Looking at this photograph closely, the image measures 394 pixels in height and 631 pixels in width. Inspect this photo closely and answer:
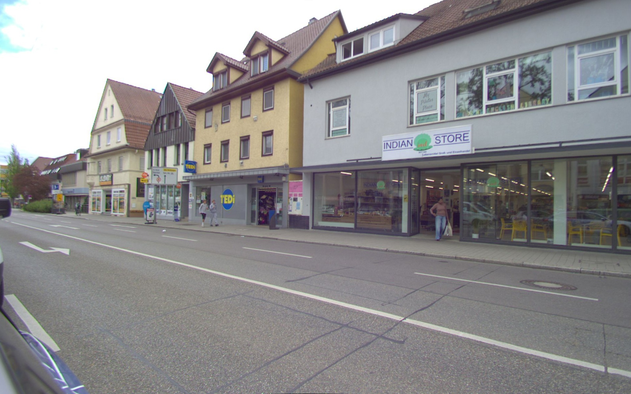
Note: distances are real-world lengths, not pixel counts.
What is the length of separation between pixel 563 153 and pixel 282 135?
13.2 m

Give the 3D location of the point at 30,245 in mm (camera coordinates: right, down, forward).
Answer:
(-9590, 1632, 11208)

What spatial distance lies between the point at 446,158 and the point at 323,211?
780 cm

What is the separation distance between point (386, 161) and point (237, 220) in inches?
460

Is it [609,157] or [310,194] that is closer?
[609,157]

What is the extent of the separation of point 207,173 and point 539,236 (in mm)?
20444

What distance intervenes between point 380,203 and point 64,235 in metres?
17.2

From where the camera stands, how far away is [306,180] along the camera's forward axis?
58.0 ft

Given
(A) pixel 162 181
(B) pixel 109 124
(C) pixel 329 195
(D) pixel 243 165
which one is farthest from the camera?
(B) pixel 109 124

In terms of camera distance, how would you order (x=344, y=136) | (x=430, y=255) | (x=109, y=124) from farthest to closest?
(x=109, y=124) > (x=344, y=136) > (x=430, y=255)

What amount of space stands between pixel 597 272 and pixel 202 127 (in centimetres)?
2392

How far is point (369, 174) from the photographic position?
651 inches

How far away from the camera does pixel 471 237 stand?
12.4 meters

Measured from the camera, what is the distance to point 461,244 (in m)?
11.6

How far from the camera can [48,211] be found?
4458cm

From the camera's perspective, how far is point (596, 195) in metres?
30.8

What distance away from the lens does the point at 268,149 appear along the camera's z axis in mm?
20048

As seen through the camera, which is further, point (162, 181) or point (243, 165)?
point (162, 181)

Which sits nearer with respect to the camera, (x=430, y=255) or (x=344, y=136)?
(x=430, y=255)

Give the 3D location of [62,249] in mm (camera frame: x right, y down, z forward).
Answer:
(-7524, 1586, 9935)

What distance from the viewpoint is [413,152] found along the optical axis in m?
12.8

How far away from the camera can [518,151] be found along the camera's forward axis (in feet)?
34.2

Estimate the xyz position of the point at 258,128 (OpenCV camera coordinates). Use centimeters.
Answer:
(-326, -413, 2059)
